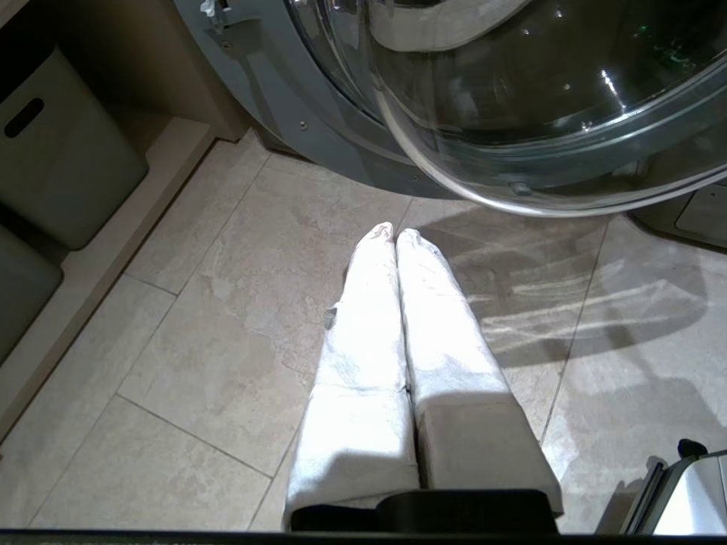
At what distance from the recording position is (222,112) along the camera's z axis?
39.66 inches

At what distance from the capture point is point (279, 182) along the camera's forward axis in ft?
3.270

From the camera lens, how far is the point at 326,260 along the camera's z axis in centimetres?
89.8

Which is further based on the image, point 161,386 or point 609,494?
point 161,386

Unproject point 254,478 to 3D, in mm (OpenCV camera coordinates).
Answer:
(-171, 315, 750)

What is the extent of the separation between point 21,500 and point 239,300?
490 mm

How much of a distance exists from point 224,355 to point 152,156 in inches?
18.45

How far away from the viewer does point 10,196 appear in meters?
0.801

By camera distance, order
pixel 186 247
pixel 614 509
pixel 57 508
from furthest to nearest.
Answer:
pixel 186 247
pixel 57 508
pixel 614 509

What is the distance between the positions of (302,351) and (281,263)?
176mm

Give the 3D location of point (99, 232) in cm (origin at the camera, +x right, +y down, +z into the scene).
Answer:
(-52.6, -8.0, 96.3)

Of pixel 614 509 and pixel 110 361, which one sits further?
pixel 110 361

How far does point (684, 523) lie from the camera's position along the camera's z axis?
0.413 metres

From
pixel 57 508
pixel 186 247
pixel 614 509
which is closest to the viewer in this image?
pixel 614 509

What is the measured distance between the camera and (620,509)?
64.8cm

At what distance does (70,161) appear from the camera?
0.863 m

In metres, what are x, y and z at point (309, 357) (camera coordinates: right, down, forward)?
(-0.095, 0.142, 0.826)

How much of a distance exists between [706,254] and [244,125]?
888 millimetres

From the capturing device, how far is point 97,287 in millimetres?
913

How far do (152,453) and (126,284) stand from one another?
328 millimetres

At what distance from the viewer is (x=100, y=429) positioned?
2.720 feet

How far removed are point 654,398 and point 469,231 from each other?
37.4 centimetres

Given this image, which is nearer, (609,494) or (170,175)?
(609,494)
